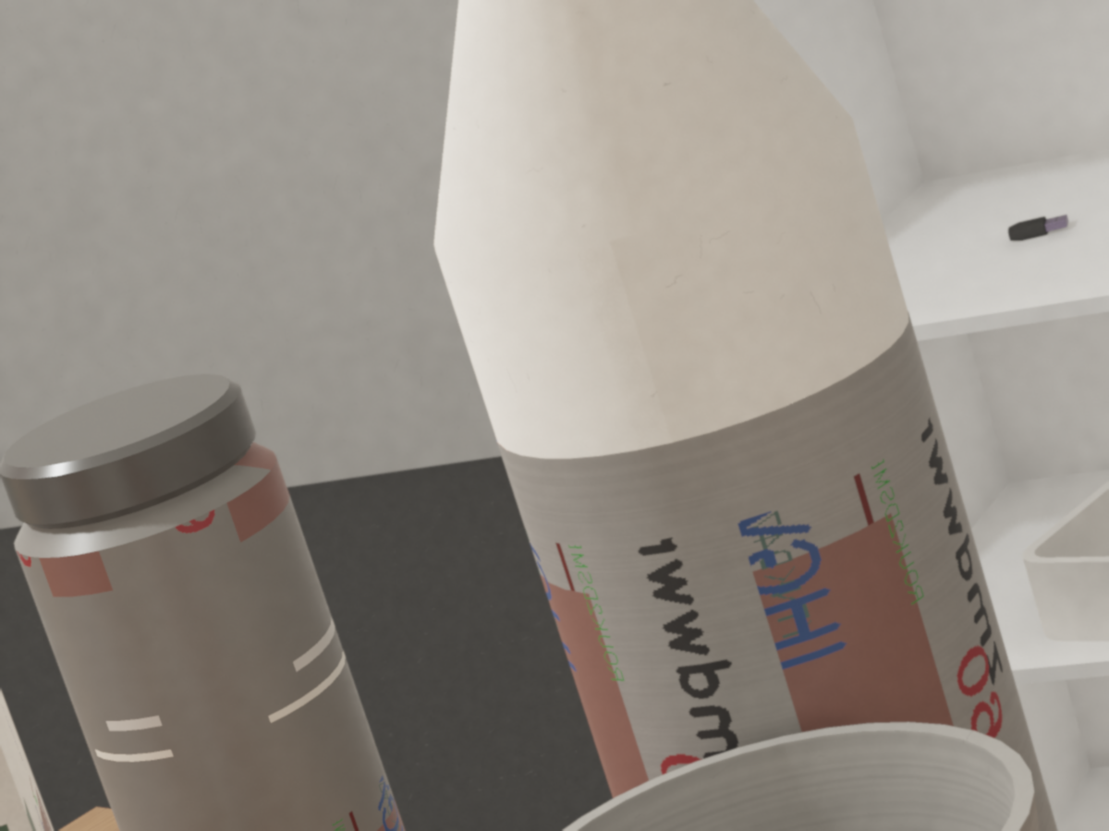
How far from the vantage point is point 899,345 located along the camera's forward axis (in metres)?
0.580

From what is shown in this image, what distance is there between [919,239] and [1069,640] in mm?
260

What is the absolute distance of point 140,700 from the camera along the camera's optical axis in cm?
75.5

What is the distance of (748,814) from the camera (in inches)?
22.50

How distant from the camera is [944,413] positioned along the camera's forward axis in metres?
2.096

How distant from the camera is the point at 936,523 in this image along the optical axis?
1.915 ft

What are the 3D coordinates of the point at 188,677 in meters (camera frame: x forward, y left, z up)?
(0.752, 0.081, -0.058)

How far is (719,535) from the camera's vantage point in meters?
0.566

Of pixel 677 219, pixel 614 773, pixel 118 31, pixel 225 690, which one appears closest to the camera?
pixel 677 219

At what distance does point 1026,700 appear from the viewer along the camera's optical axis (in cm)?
214.8

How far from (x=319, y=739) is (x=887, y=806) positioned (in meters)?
0.230

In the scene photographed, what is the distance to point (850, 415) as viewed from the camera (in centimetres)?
56.8

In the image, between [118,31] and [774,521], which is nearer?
[774,521]

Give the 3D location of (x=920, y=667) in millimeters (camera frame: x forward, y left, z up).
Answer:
(580, -63, -43)

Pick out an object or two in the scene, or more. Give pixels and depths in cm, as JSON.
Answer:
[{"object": "jar", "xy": [191, 617], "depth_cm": 74.9}]

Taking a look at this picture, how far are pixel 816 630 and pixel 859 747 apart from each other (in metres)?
0.021

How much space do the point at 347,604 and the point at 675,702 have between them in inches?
98.66

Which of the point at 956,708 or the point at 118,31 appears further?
the point at 118,31
